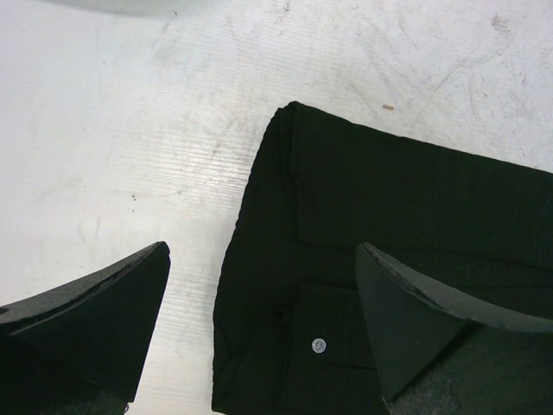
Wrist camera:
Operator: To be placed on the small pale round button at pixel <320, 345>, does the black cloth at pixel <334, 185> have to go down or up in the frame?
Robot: Down.
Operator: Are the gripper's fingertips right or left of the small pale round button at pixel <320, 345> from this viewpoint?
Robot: Left.
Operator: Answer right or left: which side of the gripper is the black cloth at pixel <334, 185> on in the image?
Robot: Right.
